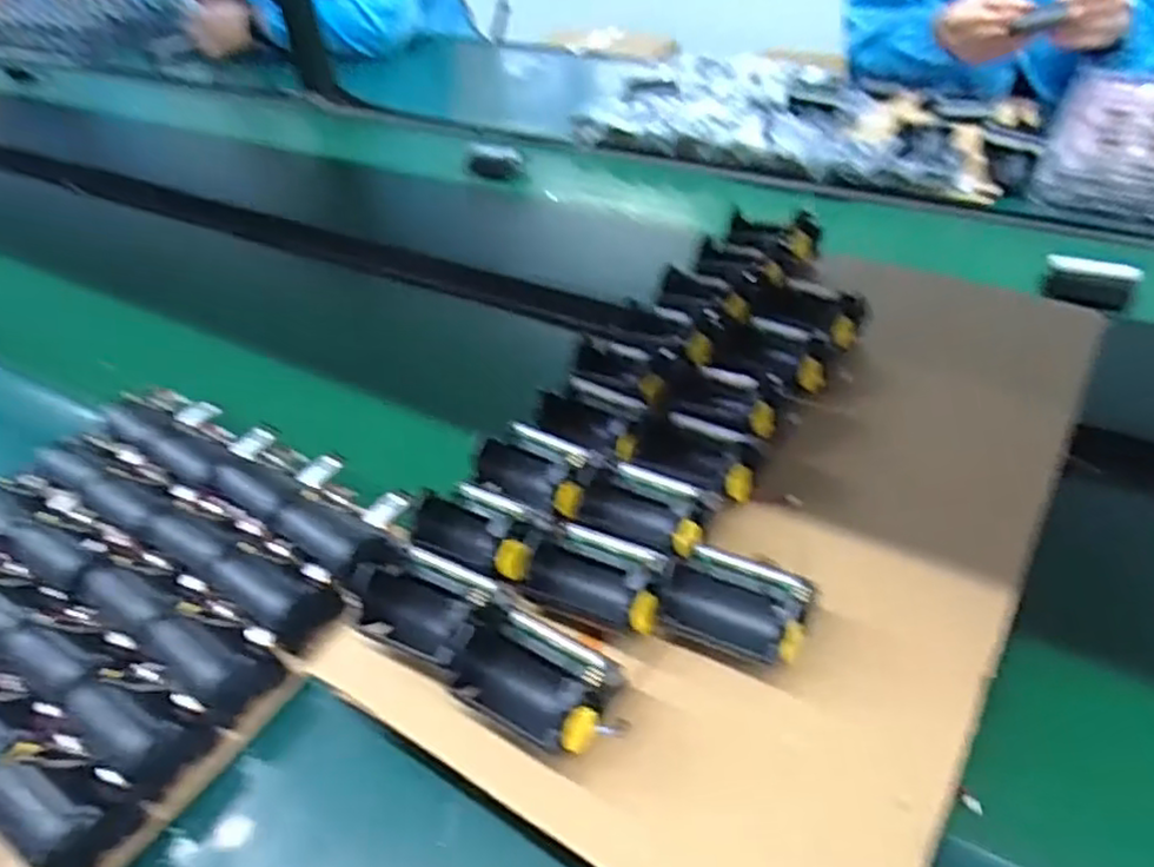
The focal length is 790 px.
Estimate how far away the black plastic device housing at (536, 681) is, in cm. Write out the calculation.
Opposite edges: (455, 651), (599, 731)
Actual size ≈ 7.8 cm
Apparent size = √((599 - 455)² + (731 - 651)²) = 165 px
Distance from the camera = focal length · actual size / apparent size = 790 · 7.8 / 165 = 37.3 cm
